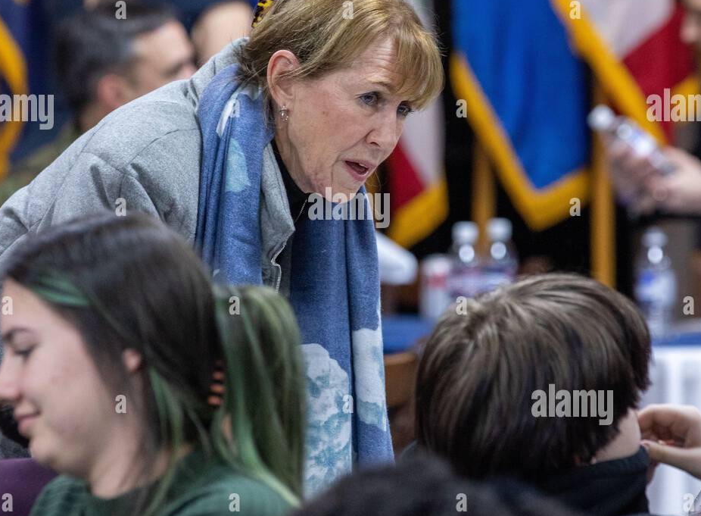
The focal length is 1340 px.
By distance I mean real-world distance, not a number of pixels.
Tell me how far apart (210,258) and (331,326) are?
0.93ft

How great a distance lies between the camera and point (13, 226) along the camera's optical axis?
2089 mm

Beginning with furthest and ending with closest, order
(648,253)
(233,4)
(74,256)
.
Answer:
(648,253) → (233,4) → (74,256)

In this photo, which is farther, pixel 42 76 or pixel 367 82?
pixel 42 76

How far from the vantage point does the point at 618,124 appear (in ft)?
14.9

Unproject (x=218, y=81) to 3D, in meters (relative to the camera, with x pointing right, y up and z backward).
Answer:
(-0.22, 0.29, -2.21)

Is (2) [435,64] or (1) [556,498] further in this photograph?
(2) [435,64]

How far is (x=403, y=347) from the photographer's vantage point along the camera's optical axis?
4.04 meters

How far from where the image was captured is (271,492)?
1.50m

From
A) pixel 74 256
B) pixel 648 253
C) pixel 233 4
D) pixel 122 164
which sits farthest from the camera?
pixel 648 253

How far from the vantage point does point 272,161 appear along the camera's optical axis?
7.13 ft

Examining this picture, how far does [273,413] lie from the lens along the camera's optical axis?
1577 millimetres

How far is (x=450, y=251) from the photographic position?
18.1ft

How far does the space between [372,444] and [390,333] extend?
6.17ft

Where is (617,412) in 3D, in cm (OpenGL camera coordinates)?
(35, -20, -178)

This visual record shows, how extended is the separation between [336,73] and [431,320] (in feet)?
8.08

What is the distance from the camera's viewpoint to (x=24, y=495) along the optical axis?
5.97 ft

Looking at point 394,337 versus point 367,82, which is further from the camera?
point 394,337

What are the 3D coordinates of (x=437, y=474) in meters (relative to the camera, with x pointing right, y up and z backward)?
(0.08, -0.21, -1.31)

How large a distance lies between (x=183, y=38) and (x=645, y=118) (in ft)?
7.03

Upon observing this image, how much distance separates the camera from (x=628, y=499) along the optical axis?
176 centimetres

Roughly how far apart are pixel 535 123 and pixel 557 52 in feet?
0.93

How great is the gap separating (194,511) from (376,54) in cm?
91
